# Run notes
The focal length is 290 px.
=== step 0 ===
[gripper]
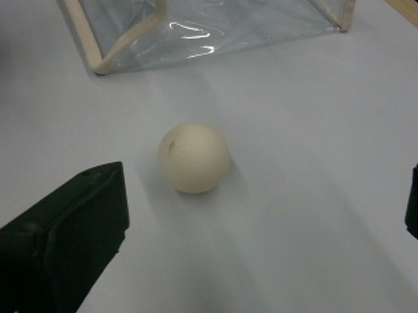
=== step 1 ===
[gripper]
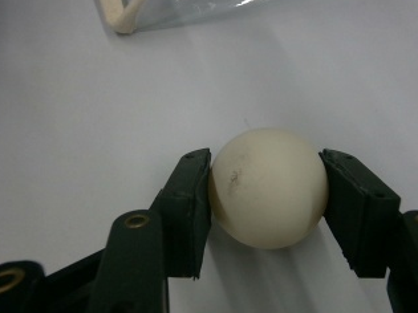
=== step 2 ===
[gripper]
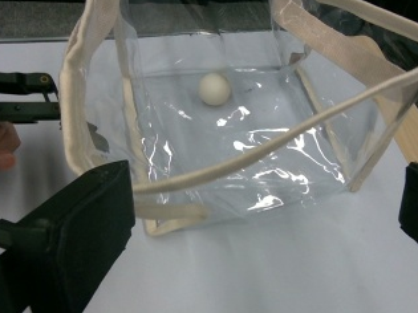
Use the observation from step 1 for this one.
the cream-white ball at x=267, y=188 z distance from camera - 3 inches.
